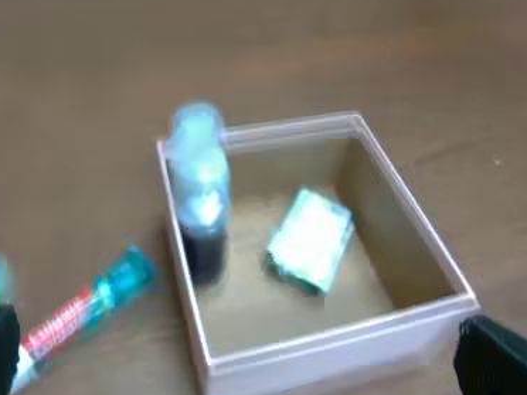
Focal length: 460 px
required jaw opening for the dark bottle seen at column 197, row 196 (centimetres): 4
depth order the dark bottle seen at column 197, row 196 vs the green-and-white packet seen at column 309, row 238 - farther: green-and-white packet
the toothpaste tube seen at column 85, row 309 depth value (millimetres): 373
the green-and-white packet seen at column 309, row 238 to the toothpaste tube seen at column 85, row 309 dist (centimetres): 20
